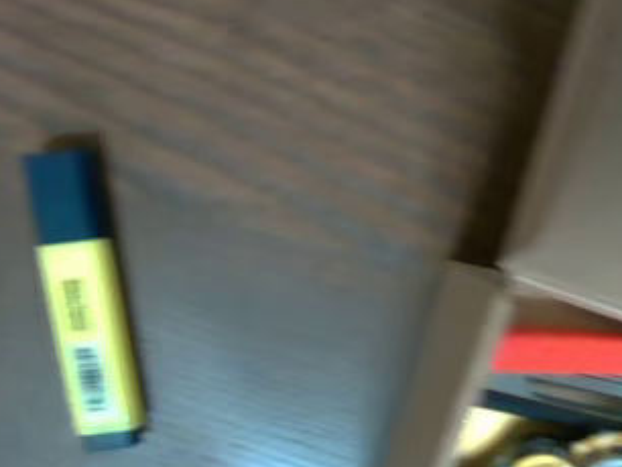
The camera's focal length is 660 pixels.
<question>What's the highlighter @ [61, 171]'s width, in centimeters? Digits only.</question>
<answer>2.7</answer>
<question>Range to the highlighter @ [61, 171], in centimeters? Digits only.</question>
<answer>23.7</answer>
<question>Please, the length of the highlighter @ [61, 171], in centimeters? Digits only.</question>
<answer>11.3</answer>
